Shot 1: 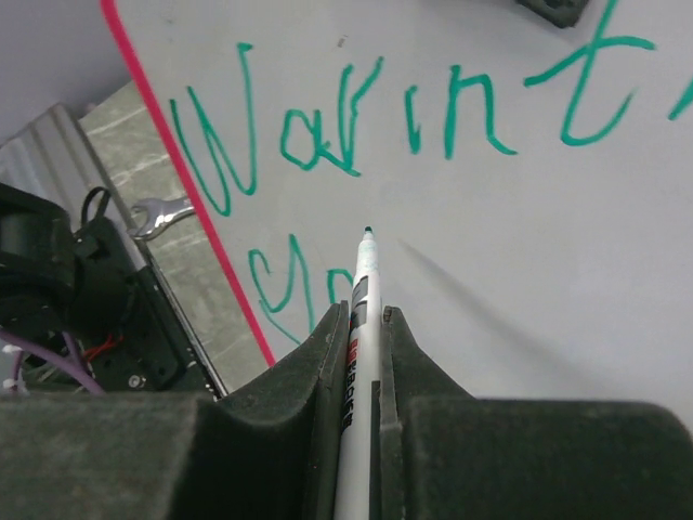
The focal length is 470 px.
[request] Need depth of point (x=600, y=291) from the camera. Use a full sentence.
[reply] From where the picture was taken, point (x=600, y=291) is about 19.3 centimeters away.
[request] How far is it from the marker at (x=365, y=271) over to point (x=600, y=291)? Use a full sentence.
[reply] Measured in 3D, the distance from the marker at (x=365, y=271) to point (x=600, y=291) is 10.8 centimeters.
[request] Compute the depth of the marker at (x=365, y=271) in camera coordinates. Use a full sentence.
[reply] The distance from the camera to the marker at (x=365, y=271) comes out to 16.2 centimeters.
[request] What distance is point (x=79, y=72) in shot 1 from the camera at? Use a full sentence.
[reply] Point (x=79, y=72) in shot 1 appears at a camera distance of 57.6 centimeters.
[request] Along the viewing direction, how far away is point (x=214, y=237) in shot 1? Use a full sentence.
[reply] The distance from the camera to point (x=214, y=237) in shot 1 comes out to 23.8 centimeters.
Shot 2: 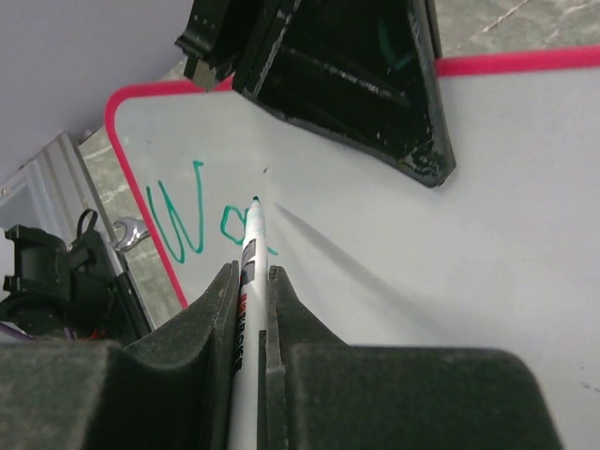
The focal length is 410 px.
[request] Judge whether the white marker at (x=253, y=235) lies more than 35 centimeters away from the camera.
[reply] No.
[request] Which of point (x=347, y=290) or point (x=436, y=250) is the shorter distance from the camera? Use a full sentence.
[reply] Between point (x=347, y=290) and point (x=436, y=250), the one more in the foreground is point (x=436, y=250).
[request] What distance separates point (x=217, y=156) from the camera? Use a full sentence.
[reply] The camera sees point (x=217, y=156) at a depth of 19.2 centimeters.
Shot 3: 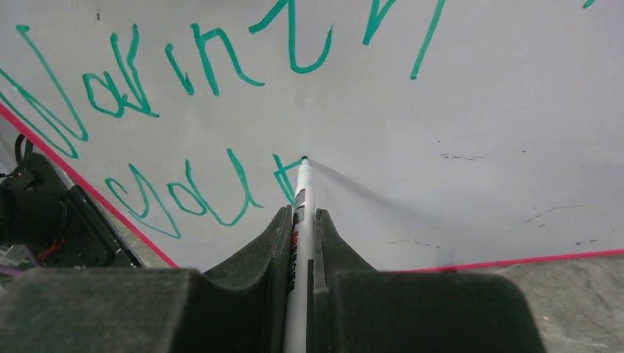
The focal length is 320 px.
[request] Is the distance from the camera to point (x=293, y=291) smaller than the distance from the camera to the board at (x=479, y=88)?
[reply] Yes.
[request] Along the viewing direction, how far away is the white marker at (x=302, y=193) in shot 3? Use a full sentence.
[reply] The camera sees the white marker at (x=302, y=193) in shot 3 at a depth of 15.7 centimeters.
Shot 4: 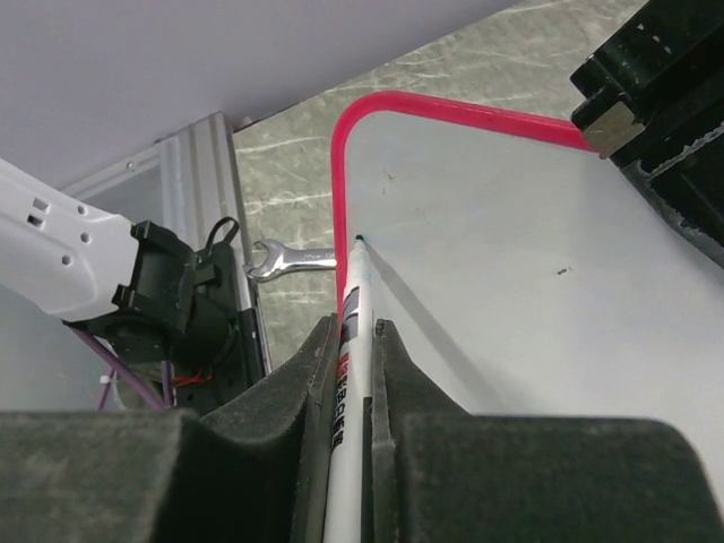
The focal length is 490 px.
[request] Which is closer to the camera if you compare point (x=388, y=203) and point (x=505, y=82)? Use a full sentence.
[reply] Measured from the camera, the closer of point (x=388, y=203) and point (x=505, y=82) is point (x=388, y=203).
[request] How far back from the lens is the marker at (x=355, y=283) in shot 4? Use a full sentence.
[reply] The depth of the marker at (x=355, y=283) in shot 4 is 15.8 centimeters.
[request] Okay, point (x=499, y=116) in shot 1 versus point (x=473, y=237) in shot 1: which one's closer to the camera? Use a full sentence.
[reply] Measured from the camera, the closer of point (x=499, y=116) in shot 1 and point (x=473, y=237) in shot 1 is point (x=499, y=116) in shot 1.
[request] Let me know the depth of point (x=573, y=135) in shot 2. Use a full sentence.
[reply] Relative to the camera, point (x=573, y=135) in shot 2 sits at a depth of 14.2 centimeters.
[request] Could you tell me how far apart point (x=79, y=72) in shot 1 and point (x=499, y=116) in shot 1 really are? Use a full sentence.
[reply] The segment joining point (x=79, y=72) in shot 1 and point (x=499, y=116) in shot 1 has a length of 57.7 centimeters.
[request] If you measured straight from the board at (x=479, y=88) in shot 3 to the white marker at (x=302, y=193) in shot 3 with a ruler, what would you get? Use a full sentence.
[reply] From the board at (x=479, y=88) in shot 3 to the white marker at (x=302, y=193) in shot 3 it is 10.1 centimeters.
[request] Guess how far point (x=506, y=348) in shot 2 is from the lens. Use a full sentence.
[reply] In camera coordinates, point (x=506, y=348) in shot 2 has a depth of 21.3 centimeters.
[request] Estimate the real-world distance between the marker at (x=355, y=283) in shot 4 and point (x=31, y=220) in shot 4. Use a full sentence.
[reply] The marker at (x=355, y=283) in shot 4 and point (x=31, y=220) in shot 4 are 21.6 centimeters apart.
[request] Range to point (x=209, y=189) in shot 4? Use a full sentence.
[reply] Relative to the camera, point (x=209, y=189) in shot 4 sits at a depth of 55.1 centimeters.
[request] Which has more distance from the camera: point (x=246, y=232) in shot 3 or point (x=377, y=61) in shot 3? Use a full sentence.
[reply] Looking at point (x=377, y=61) in shot 3 and point (x=246, y=232) in shot 3, the one further back is point (x=246, y=232) in shot 3.
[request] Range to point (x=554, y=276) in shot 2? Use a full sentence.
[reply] The distance from the camera to point (x=554, y=276) in shot 2 is 17.8 centimeters.
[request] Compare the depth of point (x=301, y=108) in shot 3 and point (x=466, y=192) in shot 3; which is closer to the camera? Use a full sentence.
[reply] Measured from the camera, the closer of point (x=301, y=108) in shot 3 and point (x=466, y=192) in shot 3 is point (x=301, y=108) in shot 3.
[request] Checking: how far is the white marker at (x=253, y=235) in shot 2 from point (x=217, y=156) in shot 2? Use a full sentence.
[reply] Measured in 3D, the distance from the white marker at (x=253, y=235) in shot 2 to point (x=217, y=156) in shot 2 is 5.7 centimeters.
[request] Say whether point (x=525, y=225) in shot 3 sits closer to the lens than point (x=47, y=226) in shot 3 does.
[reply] Yes.
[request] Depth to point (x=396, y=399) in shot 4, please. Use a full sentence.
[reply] Point (x=396, y=399) in shot 4 is at a depth of 8.6 centimeters.
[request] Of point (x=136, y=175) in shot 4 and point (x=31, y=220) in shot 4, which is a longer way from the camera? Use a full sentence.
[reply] For point (x=136, y=175) in shot 4 versus point (x=31, y=220) in shot 4, the deeper object is point (x=136, y=175) in shot 4.
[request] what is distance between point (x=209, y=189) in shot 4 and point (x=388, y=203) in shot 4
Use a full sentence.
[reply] As the crow flies, point (x=209, y=189) in shot 4 to point (x=388, y=203) in shot 4 is 42.2 centimeters.
